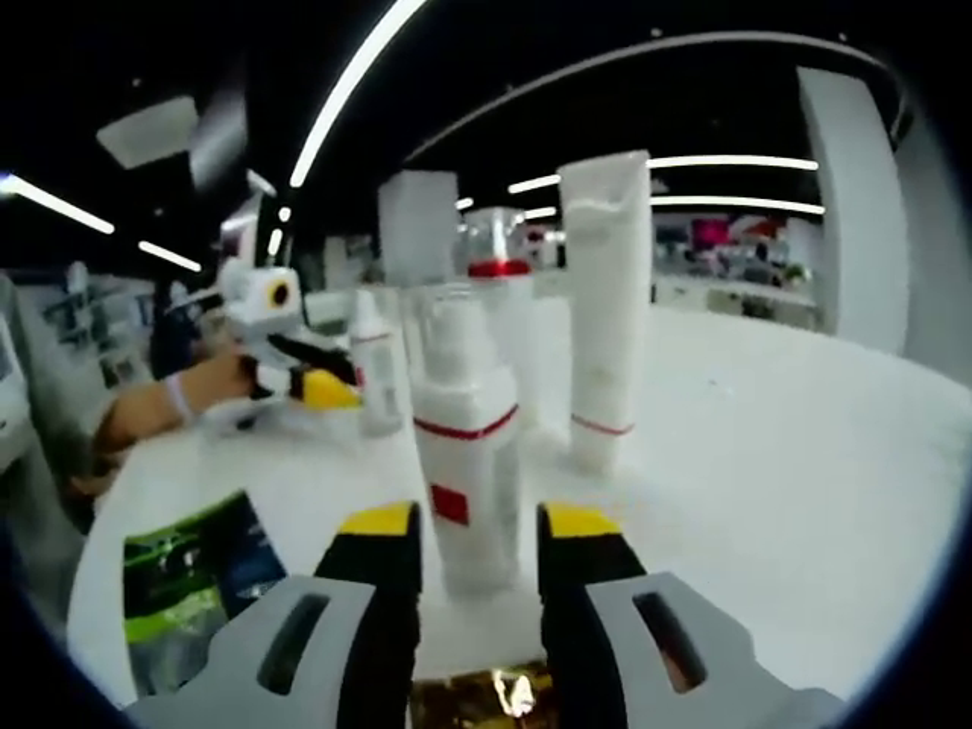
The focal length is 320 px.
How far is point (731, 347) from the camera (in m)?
0.407
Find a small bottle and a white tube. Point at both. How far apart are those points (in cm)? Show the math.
Small bottle: pixel (463, 395), depth ≈ 8.2 cm
White tube: pixel (605, 190), depth ≈ 14.1 cm
Difference across the image ≈ 12.0 cm
Depth difference = 14.1 - 8.2 = 5.9 cm
Distance = √(difference across the image² + depth difference²) = √(12.0² + 5.9²) = 13.4 cm
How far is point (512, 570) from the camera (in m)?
0.114
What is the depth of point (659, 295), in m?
2.016
